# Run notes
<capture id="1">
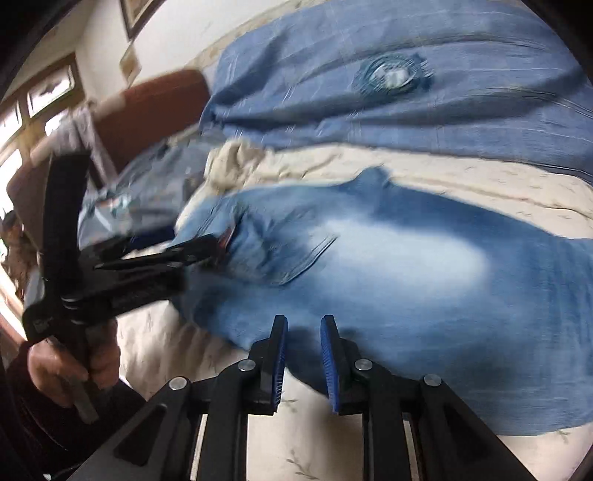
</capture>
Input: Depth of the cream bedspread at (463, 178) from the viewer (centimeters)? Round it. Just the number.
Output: 22
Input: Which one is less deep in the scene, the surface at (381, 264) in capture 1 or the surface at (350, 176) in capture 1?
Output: surface at (381, 264) in capture 1
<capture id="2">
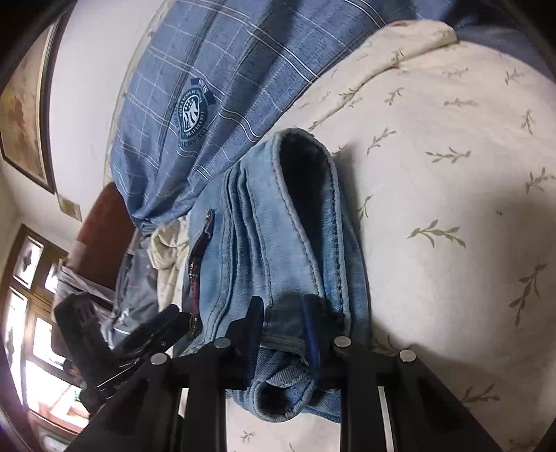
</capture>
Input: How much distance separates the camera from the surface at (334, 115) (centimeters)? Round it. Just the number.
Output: 19
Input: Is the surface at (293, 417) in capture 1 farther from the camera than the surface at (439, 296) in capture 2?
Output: yes
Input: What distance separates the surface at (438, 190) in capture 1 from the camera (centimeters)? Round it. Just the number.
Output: 22
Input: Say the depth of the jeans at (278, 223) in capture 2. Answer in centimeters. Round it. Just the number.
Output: 12
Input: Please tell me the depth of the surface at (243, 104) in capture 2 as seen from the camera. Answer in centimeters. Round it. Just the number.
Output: 32
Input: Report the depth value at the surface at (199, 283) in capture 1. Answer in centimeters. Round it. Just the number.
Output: 18
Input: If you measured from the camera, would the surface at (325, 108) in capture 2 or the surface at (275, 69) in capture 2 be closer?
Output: surface at (325, 108) in capture 2
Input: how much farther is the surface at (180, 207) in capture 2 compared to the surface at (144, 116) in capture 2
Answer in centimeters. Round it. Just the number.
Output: 17
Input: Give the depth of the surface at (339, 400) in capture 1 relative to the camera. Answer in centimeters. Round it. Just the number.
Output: 7
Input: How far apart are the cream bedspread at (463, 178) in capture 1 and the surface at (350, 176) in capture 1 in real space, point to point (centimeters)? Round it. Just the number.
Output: 16
